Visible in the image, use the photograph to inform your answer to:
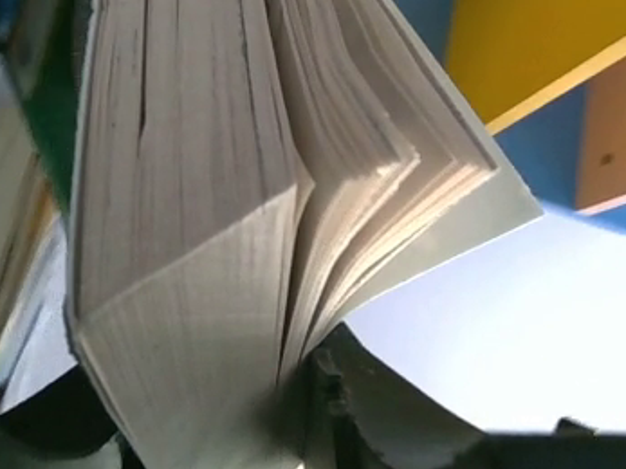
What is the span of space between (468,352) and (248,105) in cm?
79.1

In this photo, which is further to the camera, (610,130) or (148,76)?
(610,130)

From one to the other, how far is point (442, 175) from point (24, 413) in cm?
6.6

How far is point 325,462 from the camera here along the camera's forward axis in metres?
0.093

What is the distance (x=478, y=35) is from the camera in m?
0.525

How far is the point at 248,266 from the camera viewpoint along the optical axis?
0.089 m

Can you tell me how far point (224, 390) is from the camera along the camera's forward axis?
0.100 meters

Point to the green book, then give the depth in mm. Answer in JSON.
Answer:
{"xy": [219, 192], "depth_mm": 86}

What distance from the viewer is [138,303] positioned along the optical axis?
0.081 meters

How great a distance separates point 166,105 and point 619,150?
0.522 metres

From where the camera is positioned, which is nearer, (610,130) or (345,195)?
(345,195)

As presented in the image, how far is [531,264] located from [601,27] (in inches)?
17.21

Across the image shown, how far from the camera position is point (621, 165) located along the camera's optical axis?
54.0cm

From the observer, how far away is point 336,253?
103mm

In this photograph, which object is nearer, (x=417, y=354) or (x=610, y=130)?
(x=610, y=130)

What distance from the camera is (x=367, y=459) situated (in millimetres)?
64

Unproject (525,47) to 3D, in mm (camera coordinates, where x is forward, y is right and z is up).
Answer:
(452, 134, 118)

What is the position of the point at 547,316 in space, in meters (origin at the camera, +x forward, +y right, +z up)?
(0.824, 0.265, -0.093)
